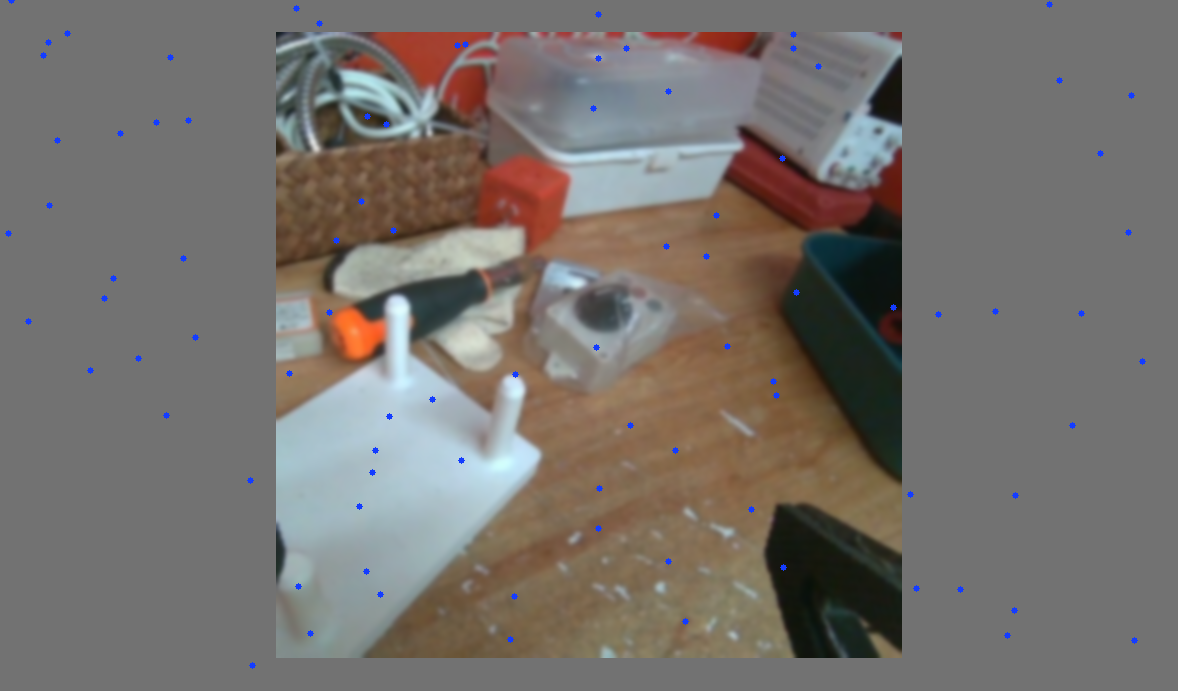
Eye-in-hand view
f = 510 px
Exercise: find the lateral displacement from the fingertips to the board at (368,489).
7.9 cm to the left
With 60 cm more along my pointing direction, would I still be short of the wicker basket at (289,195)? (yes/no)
no
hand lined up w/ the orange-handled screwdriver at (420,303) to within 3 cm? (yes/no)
no
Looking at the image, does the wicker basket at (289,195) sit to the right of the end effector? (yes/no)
no
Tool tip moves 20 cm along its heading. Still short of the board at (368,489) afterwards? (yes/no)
no
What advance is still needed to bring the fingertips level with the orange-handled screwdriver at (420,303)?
about 24.0 cm
